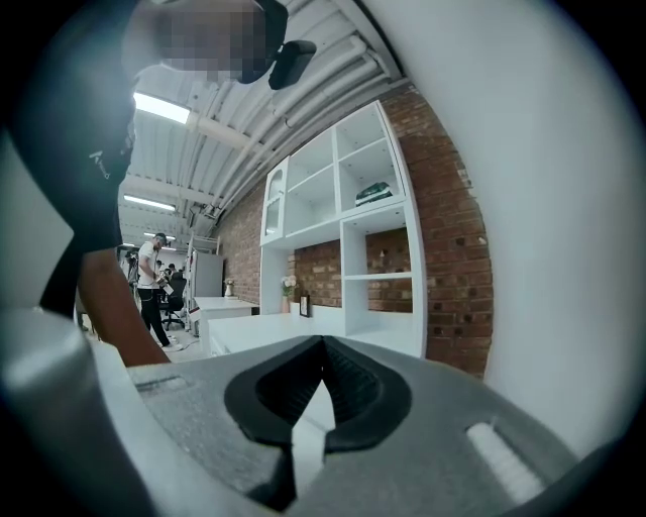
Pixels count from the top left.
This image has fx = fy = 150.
If you measured straight from the spot at pixel x=325, y=128 to the spot at pixel x=221, y=348 with a ruler, what would you get? No need to be exact. Answer: Around 79 in
If you measured straight from the spot at pixel x=219, y=139 to the spot at pixel x=333, y=302 with a ruler, what would you get? No need to be exact. Answer: Around 92 in
If you measured straight from the spot at pixel x=350, y=313 to the spot at pixel x=292, y=167 with a ruler, what would you get? No need to be exact. Answer: Around 42 in
what depth is the spot at pixel x=350, y=313 at
No need to be exact. Answer: Around 25 in
How far back from the lens is the spot at pixel x=219, y=139? No need to be exact. Answer: Around 57 in
